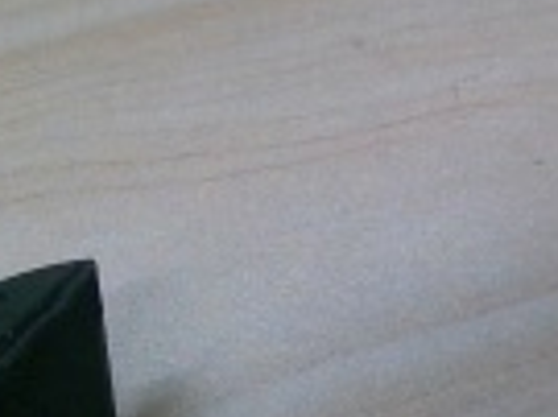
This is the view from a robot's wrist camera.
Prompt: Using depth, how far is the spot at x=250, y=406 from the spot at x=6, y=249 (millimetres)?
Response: Best guess: 38mm.

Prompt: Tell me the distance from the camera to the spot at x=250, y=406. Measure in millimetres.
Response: About 103mm from the camera.

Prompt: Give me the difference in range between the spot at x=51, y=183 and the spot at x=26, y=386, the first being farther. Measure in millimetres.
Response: Around 46mm deeper.

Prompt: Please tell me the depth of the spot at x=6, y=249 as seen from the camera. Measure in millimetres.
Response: That's 119mm.

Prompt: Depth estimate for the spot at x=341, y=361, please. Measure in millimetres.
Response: I'd estimate 104mm.

